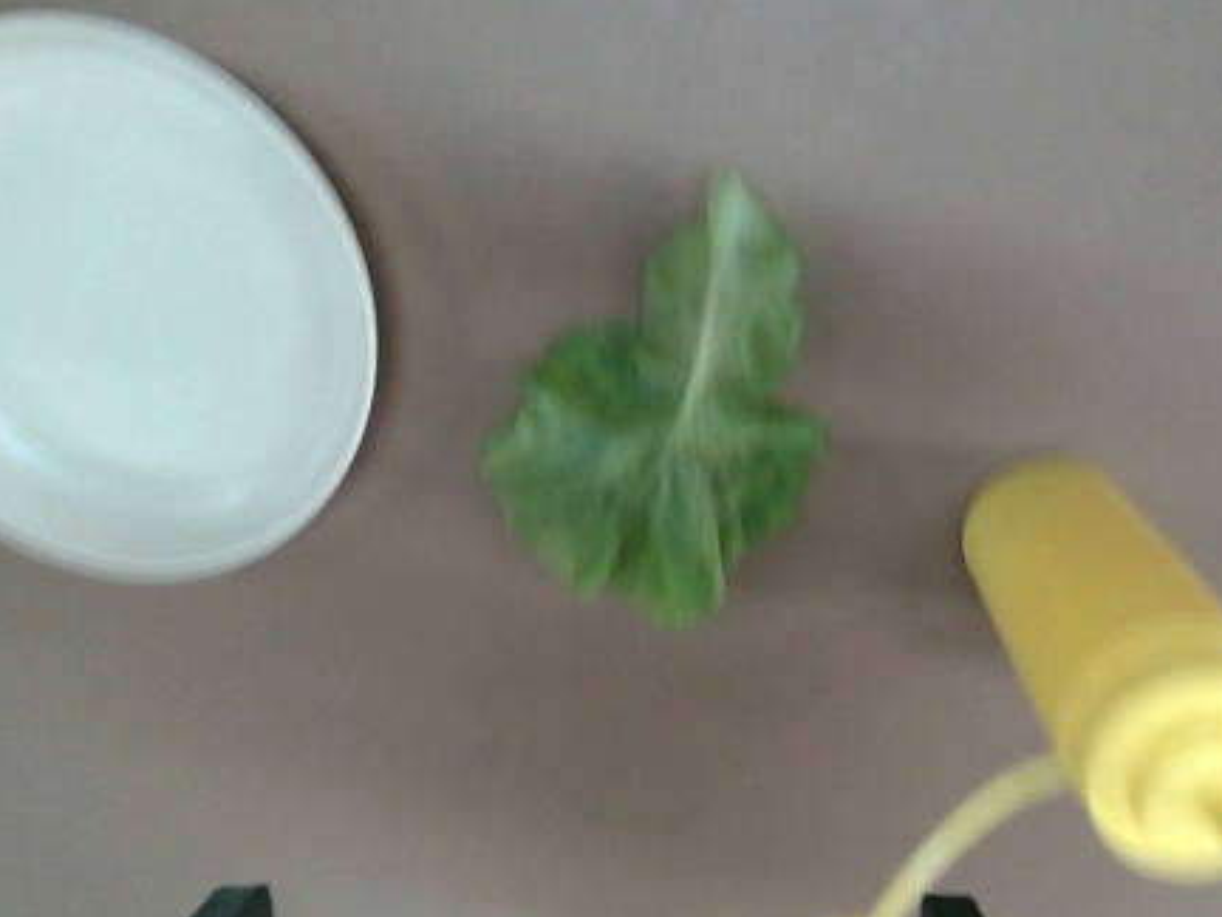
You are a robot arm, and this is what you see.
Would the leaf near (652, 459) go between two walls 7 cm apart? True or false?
false
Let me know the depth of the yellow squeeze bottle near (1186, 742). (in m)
roughly 0.274 m
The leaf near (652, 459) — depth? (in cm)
roughly 40.9 cm
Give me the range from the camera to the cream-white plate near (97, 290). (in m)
roughly 0.405 m
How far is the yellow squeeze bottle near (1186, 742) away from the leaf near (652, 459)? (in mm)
roughly 208 mm
